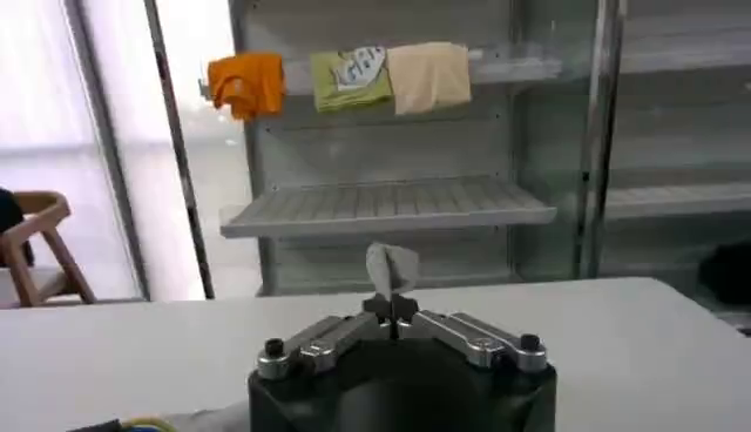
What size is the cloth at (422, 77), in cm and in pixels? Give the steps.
True size ≈ 18.6 cm
Endpoints: (391, 82), (468, 71)
Size in the image = √((468 - 391)² + (82 - 71)²) = 78 px
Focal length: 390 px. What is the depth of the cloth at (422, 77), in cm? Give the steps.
Depth = focal length · true size / size in the image = 390 · 18.6 / 78 = 93.0 cm
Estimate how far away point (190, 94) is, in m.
1.513
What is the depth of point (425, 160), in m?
1.340
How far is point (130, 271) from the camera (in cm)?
176.8
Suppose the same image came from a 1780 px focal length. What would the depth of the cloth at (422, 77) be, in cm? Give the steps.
Depth = focal length · true size / size in the image = 1780 · 18.6 / 78 = 424.5 cm
